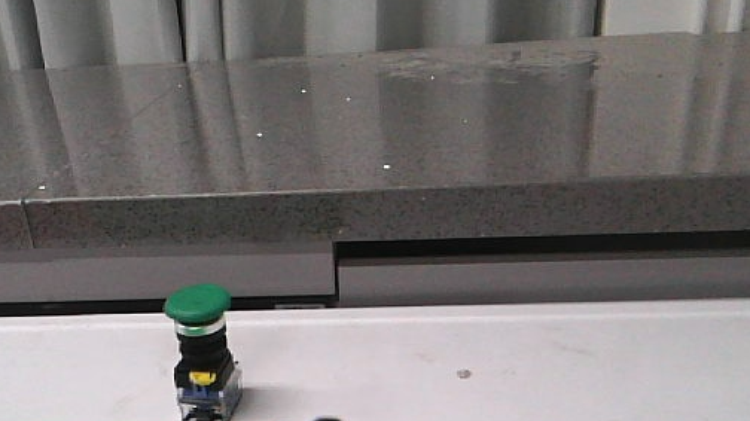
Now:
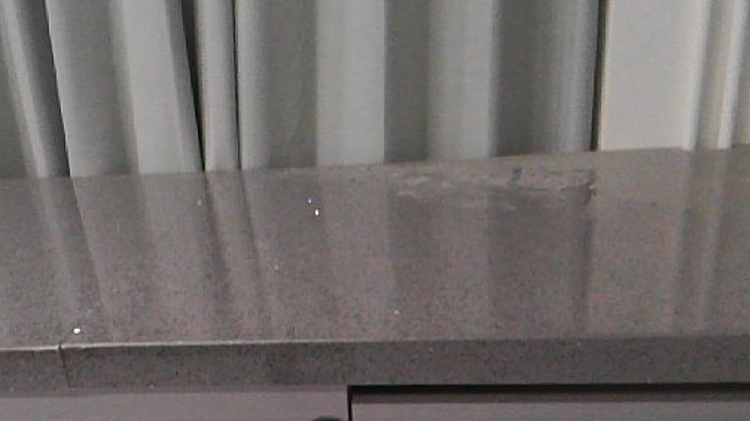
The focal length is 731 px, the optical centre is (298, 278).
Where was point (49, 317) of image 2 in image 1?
[14, 178]
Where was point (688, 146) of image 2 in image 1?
[695, 30]
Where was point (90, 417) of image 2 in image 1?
[59, 283]
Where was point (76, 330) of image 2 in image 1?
[41, 188]
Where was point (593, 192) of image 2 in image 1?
[596, 68]
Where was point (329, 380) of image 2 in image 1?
[313, 236]
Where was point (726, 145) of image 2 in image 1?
[736, 29]
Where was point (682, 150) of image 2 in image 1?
[689, 34]
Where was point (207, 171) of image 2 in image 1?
[188, 62]
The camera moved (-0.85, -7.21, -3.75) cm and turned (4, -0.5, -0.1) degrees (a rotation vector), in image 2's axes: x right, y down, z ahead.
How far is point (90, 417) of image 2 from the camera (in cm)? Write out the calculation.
In image 1: (59, 283)
Lens distortion: small
With the camera's turn undone = (59, 283) rotated by (-4, 0.5, 0.1) degrees = (65, 334)
Parallax in y = 334 − 417 = -83 px
Pixels from centre = 334 − 278 = 56 px
Depth = (focal length × move down − pixels from centre × move ahead) / parallax = (731 × (-7.21) − 56 × (-3.75)) / (-83) = (-5270.51 − (-210)) / (-83) = -5060.51 / (-83) = 61.0 cm
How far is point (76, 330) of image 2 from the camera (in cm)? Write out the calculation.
In image 1: (41, 188)
Lens distortion: small
With the camera's turn undone = (41, 188) rotated by (-4, 0.5, 0.1) degrees = (50, 239)
Parallax in y = 239 − 330 = -91 px
Pixels from centre = 239 − 278 = -39 px
Depth = (focal length × move down − pixels from centre × move ahead) / parallax = (731 × (-7.21) − (-39) × (-3.75)) / (-91) = (-5270.51 − 146.25) / (-91) = -5416.76 / (-91) = 59.5 cm
